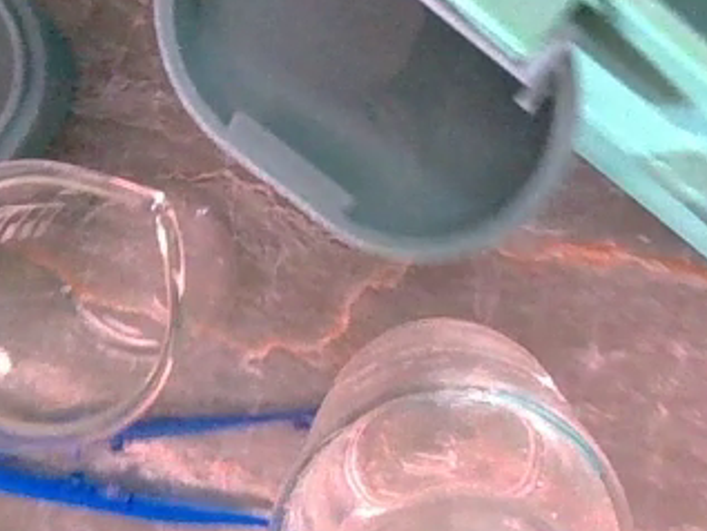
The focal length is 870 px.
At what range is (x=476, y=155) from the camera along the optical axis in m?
0.101

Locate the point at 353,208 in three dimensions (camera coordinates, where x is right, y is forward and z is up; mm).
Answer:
(0, 101, 6)

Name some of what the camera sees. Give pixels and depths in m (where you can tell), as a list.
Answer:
- flask (447, 436)
- beaker (39, 302)
- blue tweezers (83, 494): 0.216 m

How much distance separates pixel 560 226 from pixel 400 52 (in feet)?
0.370

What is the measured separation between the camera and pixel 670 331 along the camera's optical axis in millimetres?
204

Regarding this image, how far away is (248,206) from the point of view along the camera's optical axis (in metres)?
0.209

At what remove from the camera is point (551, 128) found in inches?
3.67

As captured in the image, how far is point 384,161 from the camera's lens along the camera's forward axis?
0.339ft

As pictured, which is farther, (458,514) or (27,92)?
(27,92)

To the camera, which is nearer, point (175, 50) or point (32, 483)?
point (175, 50)

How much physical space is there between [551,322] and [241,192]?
0.079m

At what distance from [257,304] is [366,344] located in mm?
27

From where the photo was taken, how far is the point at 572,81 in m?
0.089

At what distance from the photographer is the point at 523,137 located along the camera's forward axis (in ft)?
0.324

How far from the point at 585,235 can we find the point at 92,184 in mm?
110

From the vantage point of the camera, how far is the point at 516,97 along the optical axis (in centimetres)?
9.7

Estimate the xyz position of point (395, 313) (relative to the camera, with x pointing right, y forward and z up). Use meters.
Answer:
(0.011, 0.209, -0.011)

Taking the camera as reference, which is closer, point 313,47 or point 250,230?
point 313,47
